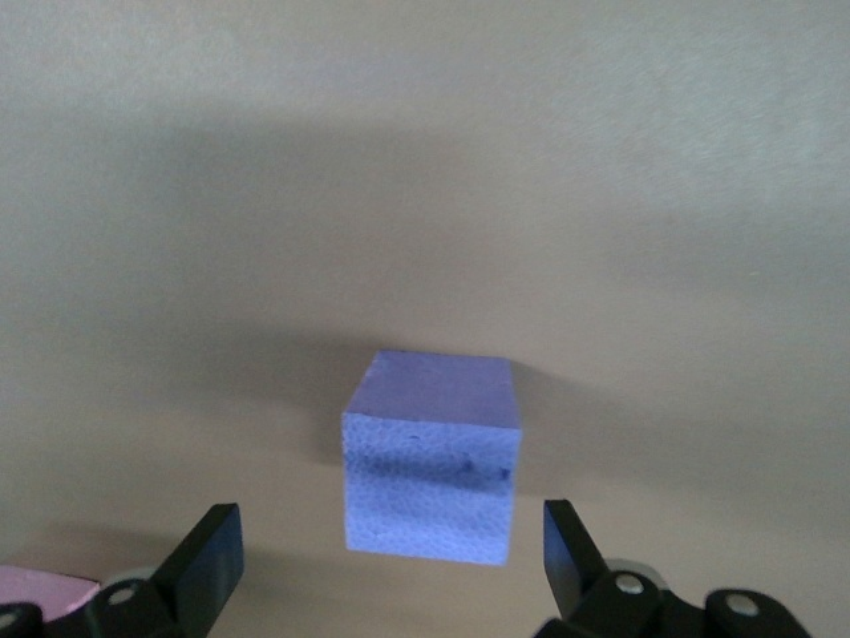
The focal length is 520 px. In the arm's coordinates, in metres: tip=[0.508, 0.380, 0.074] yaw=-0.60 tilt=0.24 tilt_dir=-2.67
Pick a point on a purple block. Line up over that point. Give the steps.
Purple block: at (430, 457)
Where the gripper would land: (400, 485)
Error right in the image: about 0.011 m
Error up in the image: about 0.011 m
Image right, in the arm's axes = (cos(yaw), sin(yaw)) = (cos(-0.60), sin(-0.60)) = (0.825, -0.565)
Image up, in the arm's axes = (-sin(yaw), cos(yaw)) = (0.565, 0.825)
Move = error right * image right + error up * image up = 0.011 * (0.825, -0.565) + 0.011 * (0.565, 0.825) = (0.015, 0.003) m
Target = tip + move = (0.508, 0.380) + (0.015, 0.003) = (0.523, 0.383) m
Distance to move = sqrt(0.015^2 + 0.003^2) = 0.015 m
Lined up before moving (within 0.02 m)? 0.015 < 0.02, so yes
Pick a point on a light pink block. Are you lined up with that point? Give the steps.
Light pink block: at (41, 585)
Where the gripper would land: (400, 485)
Error right in the image: about -0.218 m
Error up in the image: about -0.125 m
Image right, in the arm's axes = (cos(yaw), sin(yaw)) = (cos(-0.60), sin(-0.60)) = (0.825, -0.565)
Image up, in the arm's axes = (-sin(yaw), cos(yaw)) = (0.565, 0.825)
Move = error right * image right + error up * image up = -0.218 * (0.825, -0.565) + (-0.125) * (0.565, 0.825) = (-0.250, 0.020) m
Target = tip + move = (0.508, 0.380) + (-0.250, 0.020) = (0.258, 0.400) m
Distance to move = sqrt((-0.250)^2 + 0.020^2) = 0.251 m
Lined up (within 0.02 m)? 0.251 >= 0.02, so no
